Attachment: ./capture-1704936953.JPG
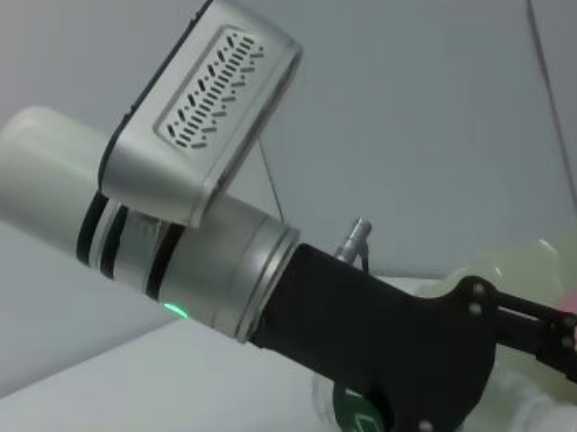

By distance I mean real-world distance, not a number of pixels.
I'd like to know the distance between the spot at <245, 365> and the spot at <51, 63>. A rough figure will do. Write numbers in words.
Fourteen inches
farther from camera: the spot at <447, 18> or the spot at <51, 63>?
The spot at <51, 63>
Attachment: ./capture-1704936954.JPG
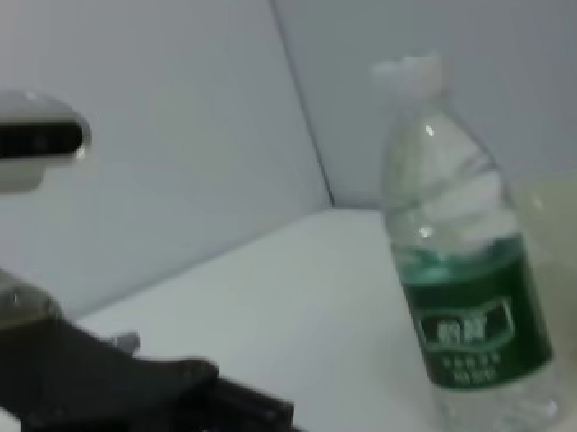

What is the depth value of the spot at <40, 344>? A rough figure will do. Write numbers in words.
Sixteen inches
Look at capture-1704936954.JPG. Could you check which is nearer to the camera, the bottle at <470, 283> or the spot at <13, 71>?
The bottle at <470, 283>
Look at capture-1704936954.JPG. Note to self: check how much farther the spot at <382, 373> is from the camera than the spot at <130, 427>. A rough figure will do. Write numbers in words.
Nine inches
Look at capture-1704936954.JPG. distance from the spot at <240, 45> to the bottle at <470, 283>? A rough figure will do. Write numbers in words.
Twenty-three inches
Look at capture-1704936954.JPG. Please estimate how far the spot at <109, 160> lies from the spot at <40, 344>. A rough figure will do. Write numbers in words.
Twenty-one inches
